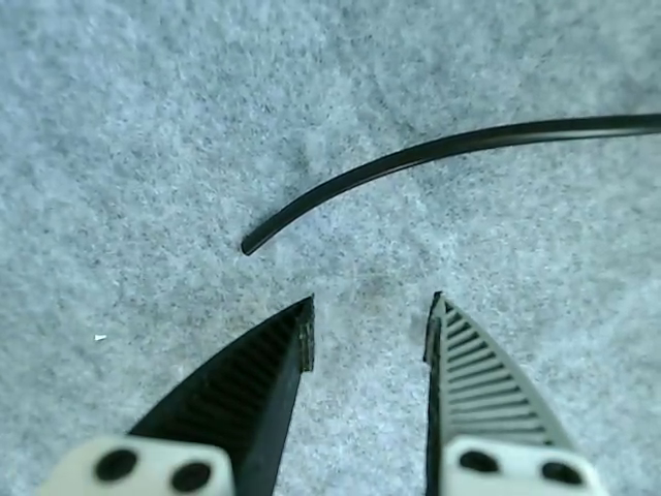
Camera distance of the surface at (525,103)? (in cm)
11.7cm
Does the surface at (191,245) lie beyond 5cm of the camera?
yes
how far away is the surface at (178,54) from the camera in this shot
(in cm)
11.4cm
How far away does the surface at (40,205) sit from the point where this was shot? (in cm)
13.0cm
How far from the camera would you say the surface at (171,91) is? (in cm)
11.8cm
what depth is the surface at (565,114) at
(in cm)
11.8cm
